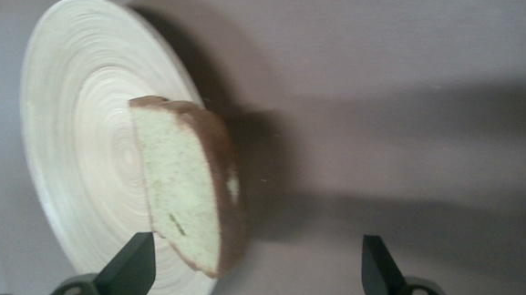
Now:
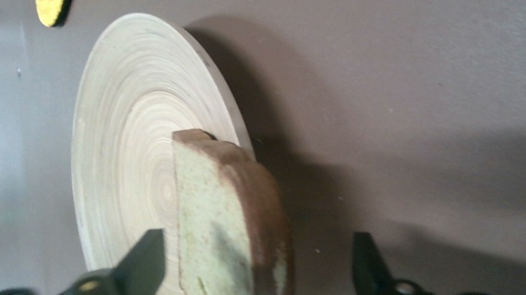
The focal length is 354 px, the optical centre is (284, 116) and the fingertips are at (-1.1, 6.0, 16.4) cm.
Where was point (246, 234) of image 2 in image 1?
[205, 160]
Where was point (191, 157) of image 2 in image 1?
[151, 115]
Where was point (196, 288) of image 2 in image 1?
[168, 222]
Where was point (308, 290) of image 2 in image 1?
[258, 213]
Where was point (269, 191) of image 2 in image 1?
[219, 128]
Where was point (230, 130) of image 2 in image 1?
[181, 91]
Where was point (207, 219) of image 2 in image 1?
[171, 162]
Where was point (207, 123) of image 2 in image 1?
[159, 88]
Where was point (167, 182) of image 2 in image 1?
[127, 148]
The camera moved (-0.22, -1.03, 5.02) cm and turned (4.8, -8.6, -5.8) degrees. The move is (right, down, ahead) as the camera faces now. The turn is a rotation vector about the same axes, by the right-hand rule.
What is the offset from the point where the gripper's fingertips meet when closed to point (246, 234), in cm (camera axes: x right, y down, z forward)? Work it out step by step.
Match in image 1: (205, 160)
Lens distortion: small
Without the rotation = (205, 160) rotated by (-4.8, 8.6, 5.8) degrees = (253, 184)
Parallax in y = 184 - 234 = -50 px
Pixels from centre = 184 - 116 = 68 px
Depth = (focal length × move down - pixels from centre × move ahead) / parallax = (354 × (-1.03) - 68 × 5.02) / (-50) = (-364.62 - 341.36) / (-50) = -705.98 / (-50) = 14.1 cm
Right of the camera = (x - centre x) × depth / focal length = (246 - 284) × 14.1 / 354 = -1.5 cm
Down from the camera = (y - centre y) × depth / focal length = (234 - 116) × 14.1 / 354 = 4.7 cm
From the fingertips = (right, down, depth) - fingertips = (-1.5, 4.7, 14.1) - (-1.1, 6.0, 16.4) = (-0.4, -1.3, -2.3) cm
Between the fingers? maybe
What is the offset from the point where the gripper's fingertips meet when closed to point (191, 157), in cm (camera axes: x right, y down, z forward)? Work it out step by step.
Match in image 1: (151, 115)
Lens distortion: small
Without the rotation = (151, 115) rotated by (-4.8, 8.6, 5.8) degrees = (208, 134)
Parallax in y = 134 - 157 = -23 px
Pixels from centre = 134 - 116 = 18 px
Depth = (focal length × move down - pixels from centre × move ahead) / parallax = (354 × (-1.03) - 18 × 5.02) / (-23) = (-364.62 - 90.36) / (-23) = -454.98 / (-23) = 19.8 cm
Right of the camera = (x - centre x) × depth / focal length = (191 - 284) × 19.8 / 354 = -5.2 cm
Down from the camera = (y - centre y) × depth / focal length = (157 - 116) × 19.8 / 354 = 2.3 cm
From the fingertips = (right, down, depth) - fingertips = (-5.2, 2.3, 19.8) - (-1.1, 6.0, 16.4) = (-4.1, -3.7, 3.4) cm
Between the fingers? no
